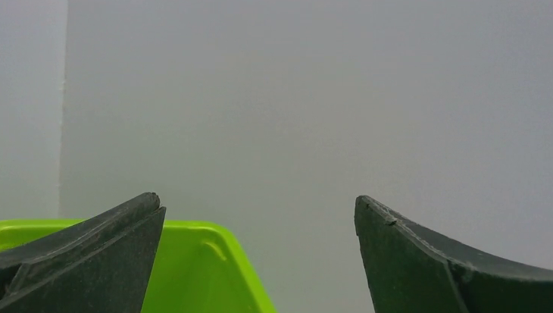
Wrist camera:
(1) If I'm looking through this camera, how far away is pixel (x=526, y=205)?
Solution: Close to 49.6 centimeters.
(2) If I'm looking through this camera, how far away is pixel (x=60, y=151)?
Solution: Close to 53.9 centimeters.
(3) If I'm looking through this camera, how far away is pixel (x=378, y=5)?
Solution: Close to 44.6 centimeters.
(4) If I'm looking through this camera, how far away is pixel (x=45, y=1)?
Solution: Close to 42.9 centimeters.
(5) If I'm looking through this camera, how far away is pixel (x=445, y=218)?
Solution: Close to 51.3 centimeters.
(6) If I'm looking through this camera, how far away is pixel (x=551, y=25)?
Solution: Close to 43.6 centimeters.
